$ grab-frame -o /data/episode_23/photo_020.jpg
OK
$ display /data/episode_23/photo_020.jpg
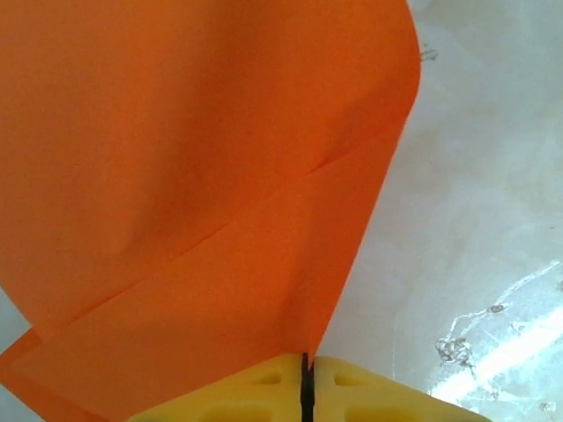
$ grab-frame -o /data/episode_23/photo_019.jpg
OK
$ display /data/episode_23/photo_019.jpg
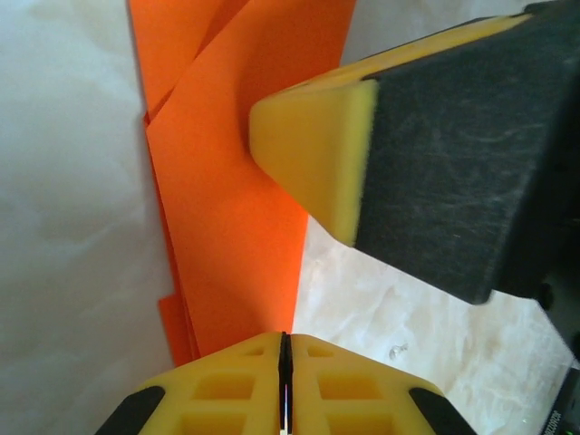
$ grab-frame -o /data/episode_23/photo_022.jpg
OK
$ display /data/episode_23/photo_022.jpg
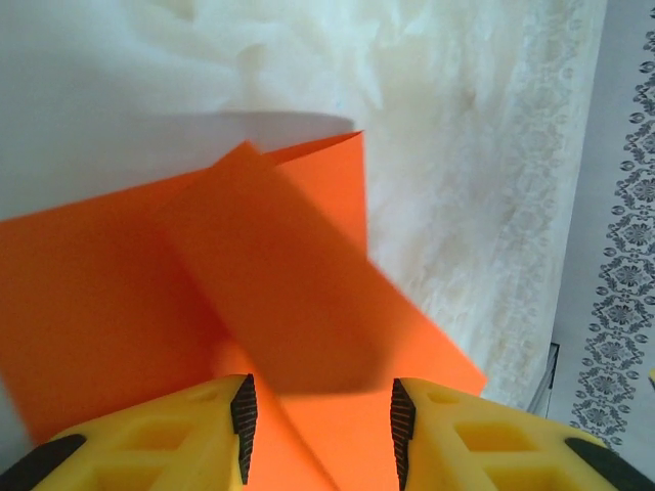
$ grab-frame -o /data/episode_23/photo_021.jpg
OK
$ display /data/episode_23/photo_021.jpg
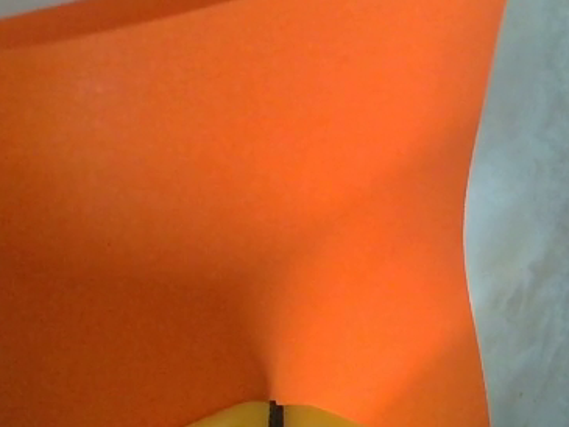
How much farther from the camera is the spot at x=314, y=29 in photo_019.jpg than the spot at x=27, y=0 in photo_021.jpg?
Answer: 0.045 meters.
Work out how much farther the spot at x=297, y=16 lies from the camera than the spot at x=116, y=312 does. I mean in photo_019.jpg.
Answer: 0.026 meters.
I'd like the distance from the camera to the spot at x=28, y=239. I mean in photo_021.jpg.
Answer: 0.064 meters.
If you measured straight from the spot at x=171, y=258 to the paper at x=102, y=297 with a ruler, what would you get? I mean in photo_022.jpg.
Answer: 0.015 meters.
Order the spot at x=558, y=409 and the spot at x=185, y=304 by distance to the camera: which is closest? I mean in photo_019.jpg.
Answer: The spot at x=185, y=304.
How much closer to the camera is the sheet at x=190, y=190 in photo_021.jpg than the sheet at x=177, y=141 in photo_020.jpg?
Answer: 0.047 meters.
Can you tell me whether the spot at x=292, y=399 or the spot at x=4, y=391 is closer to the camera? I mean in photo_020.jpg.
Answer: The spot at x=292, y=399.
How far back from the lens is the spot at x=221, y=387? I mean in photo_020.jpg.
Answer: 0.076 meters.
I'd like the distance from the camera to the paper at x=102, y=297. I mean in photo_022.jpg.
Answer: 0.072 meters.
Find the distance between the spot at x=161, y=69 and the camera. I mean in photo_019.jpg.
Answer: 0.083 meters.
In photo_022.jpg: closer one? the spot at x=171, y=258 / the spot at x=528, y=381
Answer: The spot at x=171, y=258.
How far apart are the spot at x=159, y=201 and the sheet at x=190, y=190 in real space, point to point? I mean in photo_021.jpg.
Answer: 0.005 meters.
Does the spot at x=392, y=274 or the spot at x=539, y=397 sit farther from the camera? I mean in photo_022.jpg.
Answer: The spot at x=539, y=397.
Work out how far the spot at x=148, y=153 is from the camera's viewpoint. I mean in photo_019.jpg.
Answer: 0.083 meters.
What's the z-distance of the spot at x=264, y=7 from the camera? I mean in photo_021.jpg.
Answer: 0.080 meters.
